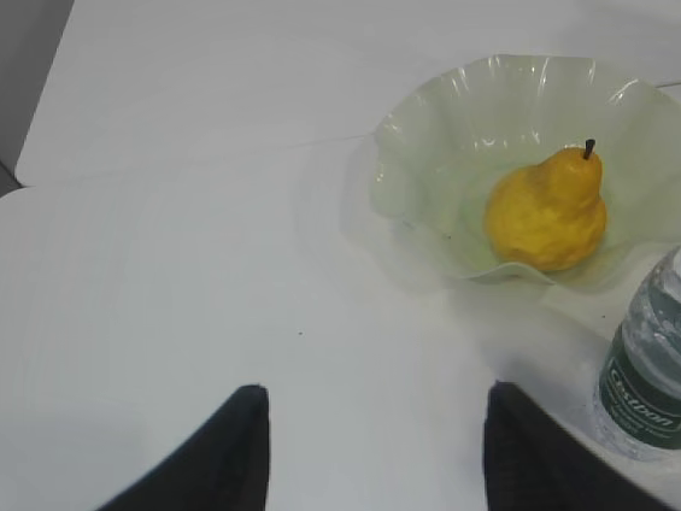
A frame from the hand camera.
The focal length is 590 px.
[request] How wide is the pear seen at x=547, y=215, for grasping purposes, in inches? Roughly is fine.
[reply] It's about 3 inches across.
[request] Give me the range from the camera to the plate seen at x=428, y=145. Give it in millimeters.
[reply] Roughly 450 millimeters from the viewpoint.
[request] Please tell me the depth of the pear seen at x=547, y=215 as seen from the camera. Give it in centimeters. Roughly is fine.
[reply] I'd say 35 centimeters.
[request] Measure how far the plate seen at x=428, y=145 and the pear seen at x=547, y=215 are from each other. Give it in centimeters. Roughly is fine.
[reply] Approximately 13 centimeters.
